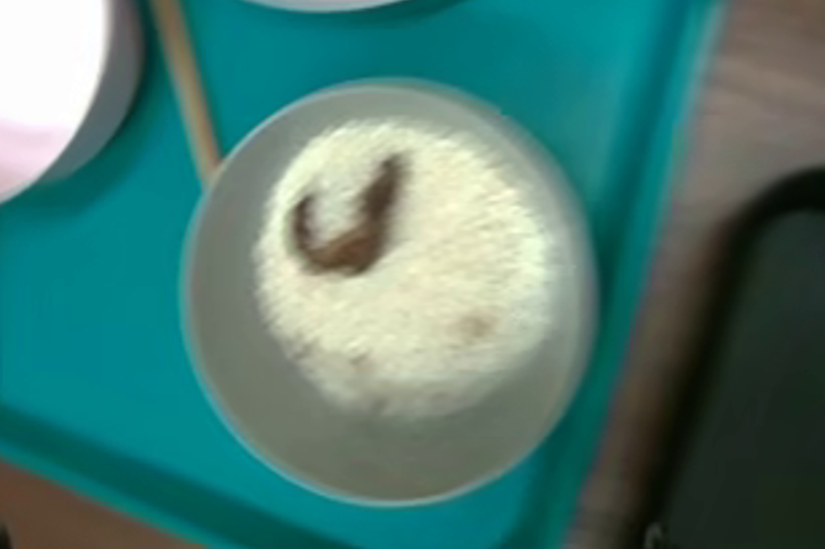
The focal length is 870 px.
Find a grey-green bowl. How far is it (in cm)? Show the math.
Location: (373, 459)
Edge pixels: (389, 81), (389, 504)
Apparent span = 504 - 81 = 423 px
Real span: about 12.2 cm
Depth = focal length * real span / apparent span = 870 * 12.2 / 423 = 25.1 cm
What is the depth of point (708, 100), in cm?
25.8
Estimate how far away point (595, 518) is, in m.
0.270
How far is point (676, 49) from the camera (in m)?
0.248
